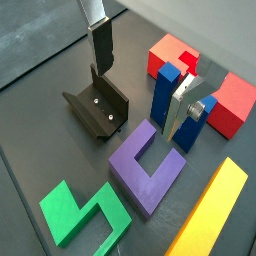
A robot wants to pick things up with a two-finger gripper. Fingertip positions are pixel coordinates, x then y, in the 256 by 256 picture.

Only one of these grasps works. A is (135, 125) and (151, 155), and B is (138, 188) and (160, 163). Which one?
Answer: A

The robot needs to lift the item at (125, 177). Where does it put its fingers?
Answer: [[122, 197], [144, 169]]

